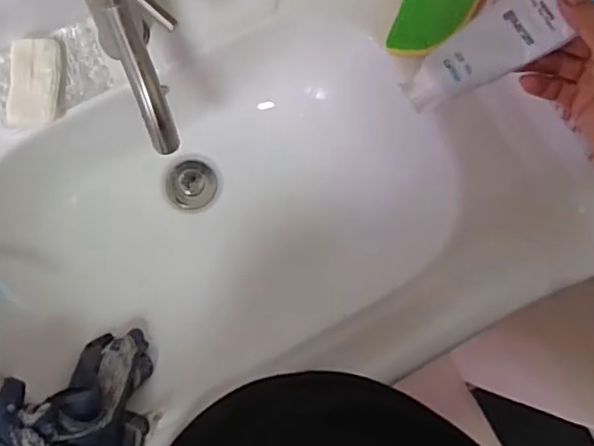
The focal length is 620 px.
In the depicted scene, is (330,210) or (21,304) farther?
(330,210)

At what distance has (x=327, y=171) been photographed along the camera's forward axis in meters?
0.70

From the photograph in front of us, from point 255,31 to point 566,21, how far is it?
1.015 feet

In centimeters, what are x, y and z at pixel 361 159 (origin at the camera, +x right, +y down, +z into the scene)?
(6.7, -7.3, 68.8)

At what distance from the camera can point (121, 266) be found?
2.249ft

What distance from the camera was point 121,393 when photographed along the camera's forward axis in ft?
1.88

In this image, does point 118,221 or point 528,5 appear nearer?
point 528,5

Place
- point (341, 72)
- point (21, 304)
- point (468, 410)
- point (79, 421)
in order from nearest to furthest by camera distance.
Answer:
point (79, 421) < point (21, 304) < point (341, 72) < point (468, 410)

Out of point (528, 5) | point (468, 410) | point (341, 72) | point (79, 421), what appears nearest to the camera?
point (528, 5)

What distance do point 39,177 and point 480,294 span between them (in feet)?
1.50

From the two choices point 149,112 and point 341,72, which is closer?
point 149,112

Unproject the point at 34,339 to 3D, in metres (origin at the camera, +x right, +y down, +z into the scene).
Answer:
(-0.261, 0.113, 0.603)

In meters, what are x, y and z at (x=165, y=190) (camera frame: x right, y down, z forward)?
(-0.158, -0.040, 0.719)

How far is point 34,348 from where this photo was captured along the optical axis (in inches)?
23.60

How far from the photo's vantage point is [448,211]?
2.130 feet

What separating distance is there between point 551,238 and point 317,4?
0.33m

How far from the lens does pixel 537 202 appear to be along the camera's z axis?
64.0 centimetres

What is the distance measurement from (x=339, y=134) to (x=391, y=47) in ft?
0.37

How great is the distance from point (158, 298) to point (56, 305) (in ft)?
0.38

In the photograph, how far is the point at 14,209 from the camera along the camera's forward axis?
1.988 ft

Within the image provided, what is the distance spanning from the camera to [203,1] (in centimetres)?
60.3

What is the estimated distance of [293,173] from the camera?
2.353 feet

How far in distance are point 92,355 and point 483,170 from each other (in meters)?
0.43
